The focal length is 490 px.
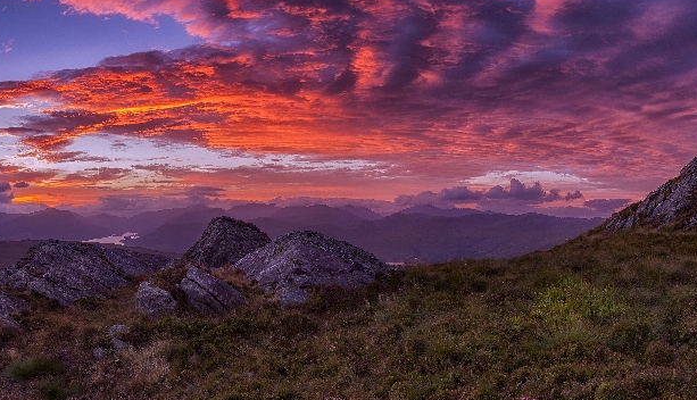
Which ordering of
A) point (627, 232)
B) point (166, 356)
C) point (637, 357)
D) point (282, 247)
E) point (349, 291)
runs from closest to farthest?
point (637, 357) → point (166, 356) → point (349, 291) → point (282, 247) → point (627, 232)

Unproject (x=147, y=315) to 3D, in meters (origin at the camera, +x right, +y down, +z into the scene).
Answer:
(-9.27, 5.32, 21.59)

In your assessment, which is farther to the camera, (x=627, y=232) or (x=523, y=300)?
(x=627, y=232)

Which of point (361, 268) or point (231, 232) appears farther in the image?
point (231, 232)

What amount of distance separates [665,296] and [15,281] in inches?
1216

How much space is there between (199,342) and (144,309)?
4.65m

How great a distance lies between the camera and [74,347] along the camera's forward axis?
19.1m

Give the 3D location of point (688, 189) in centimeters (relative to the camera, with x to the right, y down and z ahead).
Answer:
(2573, -72, 3960)

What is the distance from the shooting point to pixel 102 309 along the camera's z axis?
978 inches

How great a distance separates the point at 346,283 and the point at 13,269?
64.1 ft

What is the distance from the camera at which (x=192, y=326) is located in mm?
20109

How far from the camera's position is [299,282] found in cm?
2432

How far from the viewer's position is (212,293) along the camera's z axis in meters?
23.3

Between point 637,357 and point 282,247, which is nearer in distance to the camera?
point 637,357

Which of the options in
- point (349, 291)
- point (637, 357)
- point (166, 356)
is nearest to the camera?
point (637, 357)

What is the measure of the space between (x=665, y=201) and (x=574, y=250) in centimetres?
1404

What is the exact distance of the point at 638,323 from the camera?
50.9 ft

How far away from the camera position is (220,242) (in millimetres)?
37625

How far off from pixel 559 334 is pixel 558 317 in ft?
5.87

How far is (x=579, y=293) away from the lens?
1936 centimetres

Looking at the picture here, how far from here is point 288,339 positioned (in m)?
19.5

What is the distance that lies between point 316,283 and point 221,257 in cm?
1463

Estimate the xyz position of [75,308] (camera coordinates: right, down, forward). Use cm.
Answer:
(-1433, 572, 2438)
